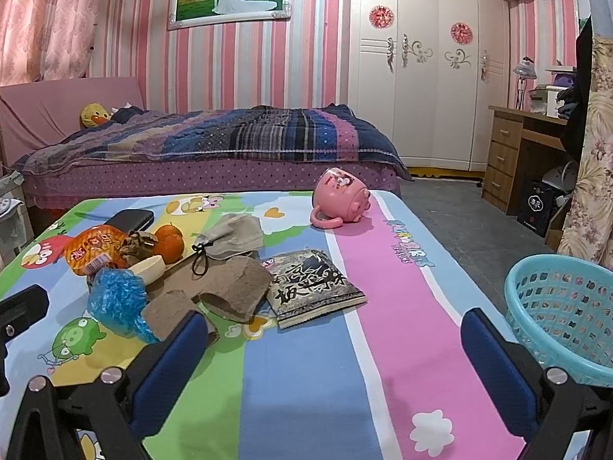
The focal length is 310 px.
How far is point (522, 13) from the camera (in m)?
1.962
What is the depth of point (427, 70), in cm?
235.0
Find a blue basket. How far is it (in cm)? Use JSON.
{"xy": [579, 317], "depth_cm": 34.7}
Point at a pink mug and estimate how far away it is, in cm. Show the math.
Pixel: (341, 198)
Edges: (312, 196), (369, 202)
Size in pixels = √((369 − 312)² + (202 − 196)²) = 57 px
Actual size ≈ 8.9 cm
Distance = focal length × actual size ÷ size in pixels = 310 × 8.9 ÷ 57 = 48.4 cm
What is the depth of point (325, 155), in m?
1.190
